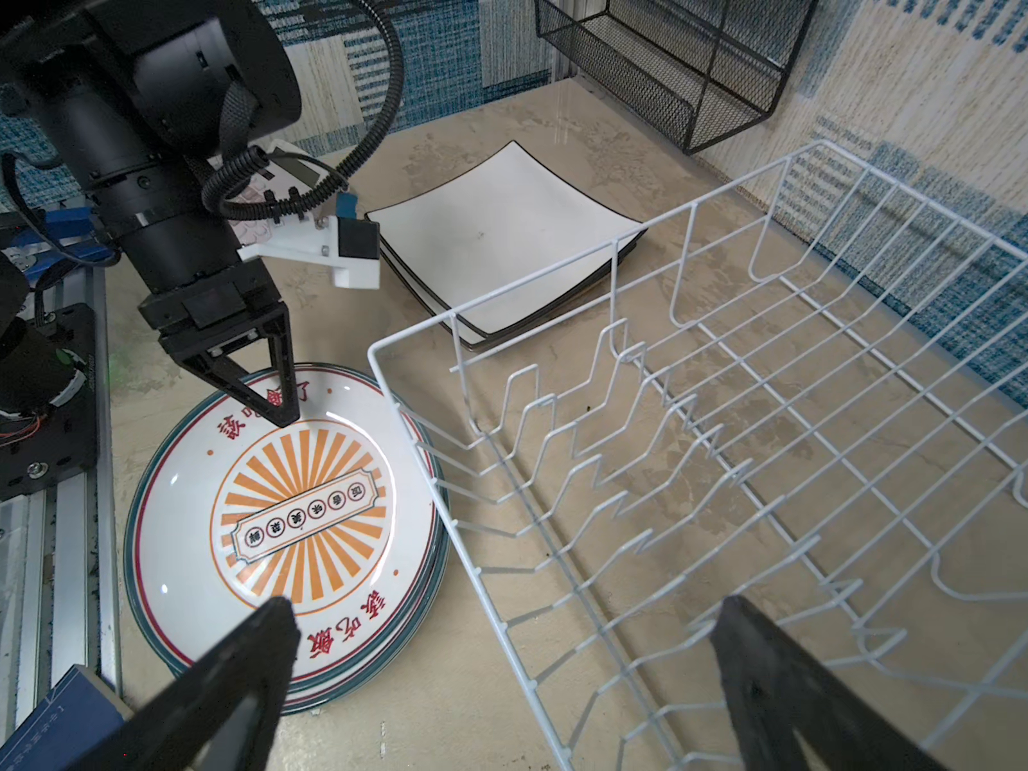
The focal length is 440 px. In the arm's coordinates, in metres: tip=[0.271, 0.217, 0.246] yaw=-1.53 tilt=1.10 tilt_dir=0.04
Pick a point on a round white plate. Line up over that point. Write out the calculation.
Round white plate: pixel (297, 509)
Spot straight below the gripper: (503, 687)
Gap right in the picture ≈ -0.154 m
Gap up in the picture ≈ 0.104 m
Picture right, in the arm's axes = (cos(yaw), sin(yaw)) = (cos(-1.53), sin(-1.53)) = (0.041, -0.999)
Picture up, in the arm's axes = (-sin(yaw), cos(yaw)) = (0.999, 0.041)
Move = gap right × picture right + gap up × picture up = -0.154 × (0.041, -0.999) + 0.104 × (0.999, 0.041) = (0.098, 0.158) m
Target = tip + move = (0.271, 0.217) + (0.098, 0.158) = (0.369, 0.375) m
Length of the move = √(0.098² + 0.158²) = 0.186 m
Lined up before the move (within 0.02 m)? 0.186 ≥ 0.02, so no
